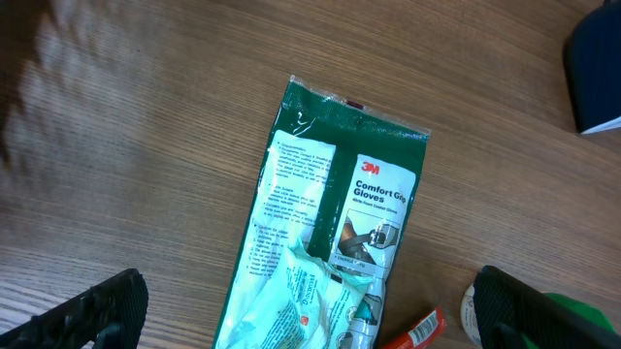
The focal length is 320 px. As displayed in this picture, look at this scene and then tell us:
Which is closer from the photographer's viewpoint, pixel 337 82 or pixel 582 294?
pixel 337 82

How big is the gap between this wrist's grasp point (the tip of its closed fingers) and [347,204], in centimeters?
16.6

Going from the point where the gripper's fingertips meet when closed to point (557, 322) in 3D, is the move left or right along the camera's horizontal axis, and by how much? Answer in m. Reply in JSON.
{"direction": "right", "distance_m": 0.052}

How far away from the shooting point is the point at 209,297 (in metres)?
0.246

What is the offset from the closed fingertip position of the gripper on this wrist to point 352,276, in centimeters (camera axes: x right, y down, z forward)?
(3.3, 4.6, 15.1)

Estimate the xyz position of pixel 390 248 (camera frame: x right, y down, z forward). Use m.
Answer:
(0.065, 0.061, 0.261)

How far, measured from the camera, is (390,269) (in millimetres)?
266

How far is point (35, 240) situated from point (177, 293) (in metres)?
0.107

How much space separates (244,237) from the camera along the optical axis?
0.243 metres

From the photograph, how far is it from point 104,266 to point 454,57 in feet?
1.167

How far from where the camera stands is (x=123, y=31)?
0.249m

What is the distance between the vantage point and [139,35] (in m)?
0.251

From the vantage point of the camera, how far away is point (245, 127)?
26.2 cm

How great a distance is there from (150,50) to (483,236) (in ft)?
1.105

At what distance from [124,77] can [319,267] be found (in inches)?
8.28

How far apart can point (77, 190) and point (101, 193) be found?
0.66 inches

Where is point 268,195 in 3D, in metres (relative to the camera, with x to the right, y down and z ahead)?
(-0.034, 0.016, 0.247)

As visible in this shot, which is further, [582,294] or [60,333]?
[582,294]

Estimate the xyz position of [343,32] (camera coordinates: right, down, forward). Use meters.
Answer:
(0.029, -0.131, 0.287)

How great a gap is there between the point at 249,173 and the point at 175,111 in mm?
77

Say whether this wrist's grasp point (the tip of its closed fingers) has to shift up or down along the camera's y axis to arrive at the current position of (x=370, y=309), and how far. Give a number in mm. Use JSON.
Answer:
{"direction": "down", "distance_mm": 75}

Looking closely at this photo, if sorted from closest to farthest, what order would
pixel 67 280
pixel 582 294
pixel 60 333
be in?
pixel 60 333 < pixel 67 280 < pixel 582 294

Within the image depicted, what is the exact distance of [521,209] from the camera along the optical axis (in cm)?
30.9

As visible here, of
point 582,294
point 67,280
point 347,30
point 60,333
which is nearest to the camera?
point 60,333

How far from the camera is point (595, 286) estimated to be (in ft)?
1.047

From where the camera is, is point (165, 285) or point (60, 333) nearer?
point (60, 333)

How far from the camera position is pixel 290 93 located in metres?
0.258
